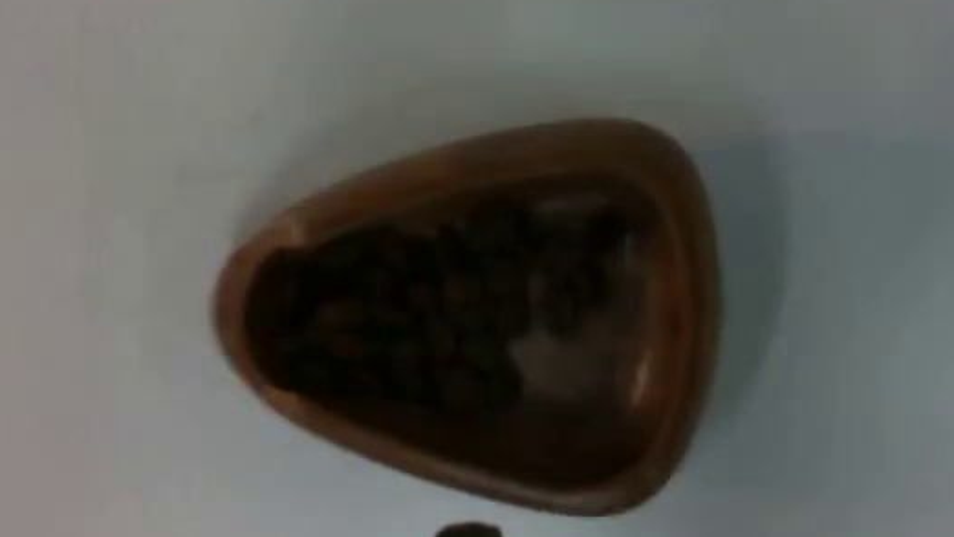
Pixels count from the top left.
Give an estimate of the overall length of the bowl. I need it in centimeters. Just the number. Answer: 9.5
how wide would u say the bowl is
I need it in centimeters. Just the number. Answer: 6.6
